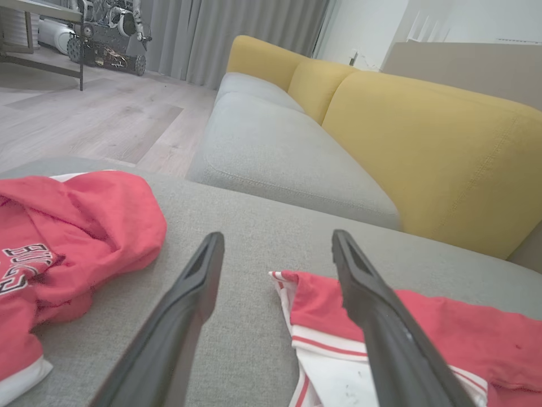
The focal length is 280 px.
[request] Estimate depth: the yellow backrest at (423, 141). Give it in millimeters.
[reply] approximately 794 millimetres
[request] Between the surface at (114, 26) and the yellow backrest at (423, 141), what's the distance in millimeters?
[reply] approximately 3145 millimetres
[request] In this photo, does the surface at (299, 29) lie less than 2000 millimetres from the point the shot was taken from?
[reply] no
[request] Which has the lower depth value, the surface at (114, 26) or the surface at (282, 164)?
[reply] the surface at (282, 164)
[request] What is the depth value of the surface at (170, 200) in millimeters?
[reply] approximately 371 millimetres
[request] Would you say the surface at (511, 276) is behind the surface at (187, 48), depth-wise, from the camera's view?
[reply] no
